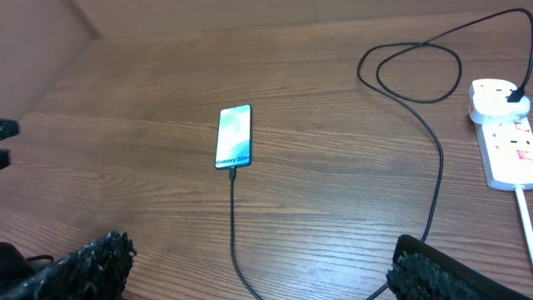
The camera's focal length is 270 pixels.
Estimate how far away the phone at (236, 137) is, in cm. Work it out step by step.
True size ≈ 7.6 cm
Endpoints: (217, 137), (251, 137)
Size in pixels = 251 - 217 = 34 px
Depth = focal length × true size / size in pixels = 270 × 7.6 / 34 = 60.4 cm
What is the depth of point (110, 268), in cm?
8.2
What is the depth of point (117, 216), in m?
0.546
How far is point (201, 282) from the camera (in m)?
0.430
